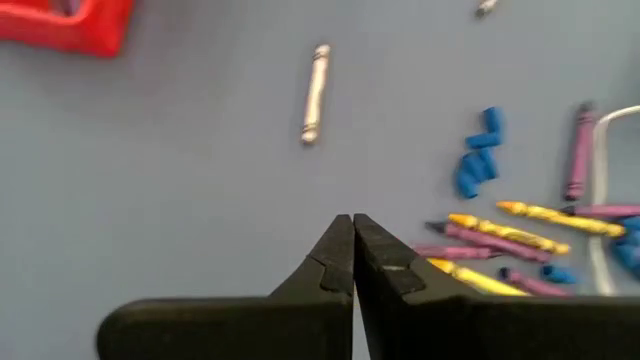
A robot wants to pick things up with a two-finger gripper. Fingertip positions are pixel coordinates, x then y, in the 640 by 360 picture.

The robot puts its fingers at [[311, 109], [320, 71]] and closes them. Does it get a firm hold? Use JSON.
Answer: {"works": false, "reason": "too_narrow"}

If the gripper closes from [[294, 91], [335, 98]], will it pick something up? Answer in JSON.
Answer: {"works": true}

